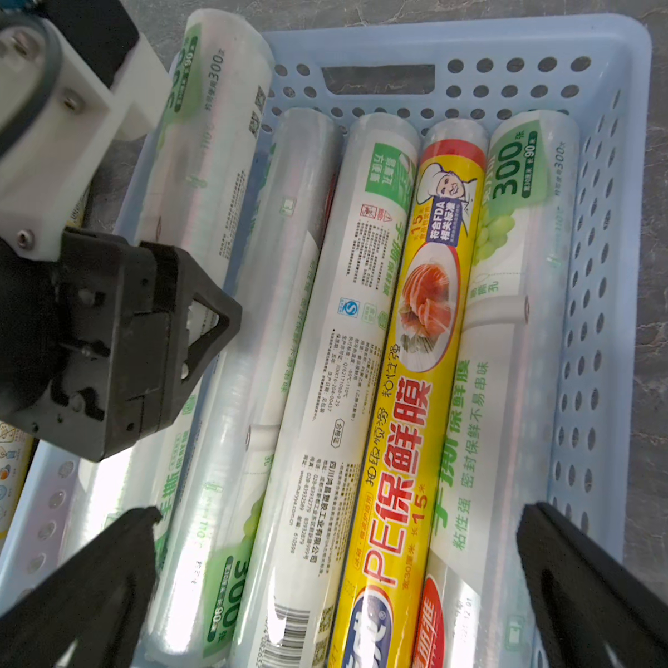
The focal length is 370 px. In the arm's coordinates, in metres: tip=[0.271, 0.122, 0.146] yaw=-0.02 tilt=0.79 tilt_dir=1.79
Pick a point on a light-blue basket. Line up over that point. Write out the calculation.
Light-blue basket: pixel (500, 68)
Spot straight below the gripper: (383, 494)
Error right in the image: about 0.074 m
Error up in the image: about 0.201 m
Image right, in the arm's axes = (cos(yaw), sin(yaw)) = (cos(-0.02), sin(-0.02)) = (1.000, -0.020)
Image up, in the arm's axes = (-sin(yaw), cos(yaw)) = (0.020, 1.000)
Move = error right * image right + error up * image up = 0.074 * (1.000, -0.020) + 0.201 * (0.020, 1.000) = (0.078, 0.200) m
Goal = tip + move = (0.271, 0.122) + (0.078, 0.200) = (0.349, 0.322) m
Length of the move = sqrt(0.078^2 + 0.200^2) = 0.215 m
Lined up before the move (within 0.02 m)? 0.215 >= 0.02, so no
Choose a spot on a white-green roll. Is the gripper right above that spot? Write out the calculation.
White-green roll: pixel (192, 618)
Spot straight below the gripper: (383, 494)
Error right in the image: about -0.099 m
Error up in the image: about -0.057 m
Image right, in the arm's axes = (cos(yaw), sin(yaw)) = (cos(-0.02), sin(-0.02)) = (1.000, -0.020)
Image up, in the arm's axes = (-sin(yaw), cos(yaw)) = (0.020, 1.000)
Move = error right * image right + error up * image up = -0.099 * (1.000, -0.020) + (-0.057) * (0.020, 1.000) = (-0.100, -0.055) m
Goal = tip + move = (0.271, 0.122) + (-0.100, -0.055) = (0.171, 0.067) m
Length of the move = sqrt((-0.100)^2 + (-0.055)^2) = 0.114 m
Lined up (within 0.02 m)? 0.114 >= 0.02, so no
